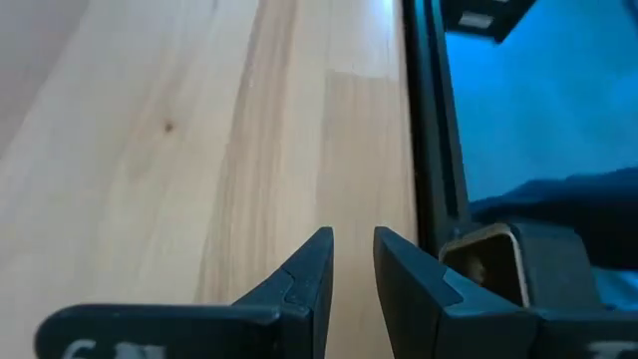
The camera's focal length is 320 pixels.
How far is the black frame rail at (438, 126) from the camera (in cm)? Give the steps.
Physical span: about 2.7 cm
Edges: (411, 128), (457, 125)
Apparent span = sqrt((457 - 411)^2 + (128 - 125)^2) = 46 px
Distance from the camera = focal length * physical span / apparent span = 320 * 2.7 / 46 = 18.8 cm
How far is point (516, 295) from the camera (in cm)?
10.3
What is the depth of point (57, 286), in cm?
12.9
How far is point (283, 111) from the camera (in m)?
0.18
